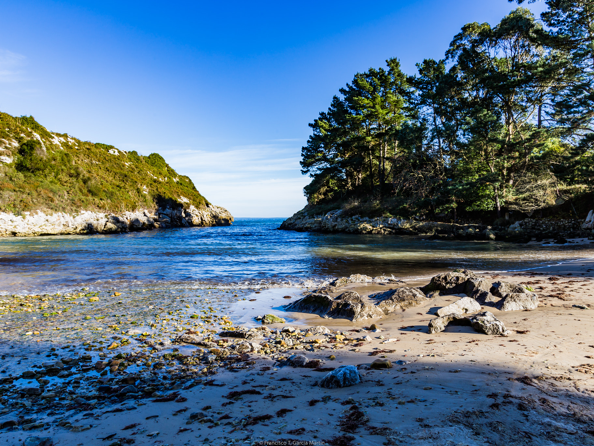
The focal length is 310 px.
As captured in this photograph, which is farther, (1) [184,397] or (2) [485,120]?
(2) [485,120]

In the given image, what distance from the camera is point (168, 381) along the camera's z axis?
358 centimetres

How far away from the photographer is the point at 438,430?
2.23m

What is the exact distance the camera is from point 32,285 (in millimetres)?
9627

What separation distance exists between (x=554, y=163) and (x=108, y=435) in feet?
99.0

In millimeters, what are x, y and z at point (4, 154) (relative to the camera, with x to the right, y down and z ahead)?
(-31892, -7431, 33587)

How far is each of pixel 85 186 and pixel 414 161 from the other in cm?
4017

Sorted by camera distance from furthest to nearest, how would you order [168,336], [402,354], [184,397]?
[168,336] → [402,354] → [184,397]

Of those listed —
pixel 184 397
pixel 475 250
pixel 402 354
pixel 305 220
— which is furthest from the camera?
pixel 305 220

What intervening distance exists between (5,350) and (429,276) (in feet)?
36.3

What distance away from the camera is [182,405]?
2922 mm

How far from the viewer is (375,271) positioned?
41.6ft

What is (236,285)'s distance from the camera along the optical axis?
10352 mm

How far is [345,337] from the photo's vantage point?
5.15 metres

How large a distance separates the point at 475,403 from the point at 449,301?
14.9 ft

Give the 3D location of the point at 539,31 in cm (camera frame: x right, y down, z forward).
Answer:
(1699, -1338, 2220)

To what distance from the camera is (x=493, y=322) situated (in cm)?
479

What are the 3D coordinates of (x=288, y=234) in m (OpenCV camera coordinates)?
(-1.17, 1.47, 40.24)

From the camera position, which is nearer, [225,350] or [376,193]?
[225,350]

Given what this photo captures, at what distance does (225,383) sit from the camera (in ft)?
11.4

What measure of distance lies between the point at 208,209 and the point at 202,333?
64958 mm

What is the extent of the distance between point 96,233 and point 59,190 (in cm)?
612

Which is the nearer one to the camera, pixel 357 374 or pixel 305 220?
pixel 357 374
